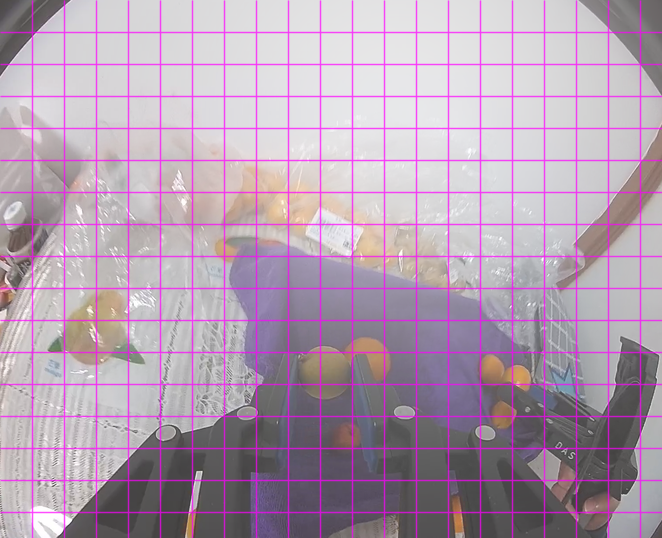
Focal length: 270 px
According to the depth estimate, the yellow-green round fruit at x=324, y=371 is eleven centimetres from the camera.
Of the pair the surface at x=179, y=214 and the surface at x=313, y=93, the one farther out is the surface at x=313, y=93.
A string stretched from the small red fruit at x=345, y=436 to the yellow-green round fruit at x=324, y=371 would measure eight centimetres.
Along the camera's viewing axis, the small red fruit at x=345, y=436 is sixteen centimetres out.
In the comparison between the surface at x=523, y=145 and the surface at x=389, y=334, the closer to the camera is the surface at x=389, y=334.
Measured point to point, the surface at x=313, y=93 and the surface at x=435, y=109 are sixteen centimetres apart.
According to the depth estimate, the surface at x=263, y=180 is thirty centimetres from the camera.
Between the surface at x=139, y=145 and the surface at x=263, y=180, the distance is fifteen centimetres.
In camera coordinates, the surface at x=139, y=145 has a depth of eighteen centimetres.
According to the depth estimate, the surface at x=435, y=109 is twenty-nine centimetres from the camera.
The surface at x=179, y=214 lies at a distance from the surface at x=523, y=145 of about forty-eight centimetres.
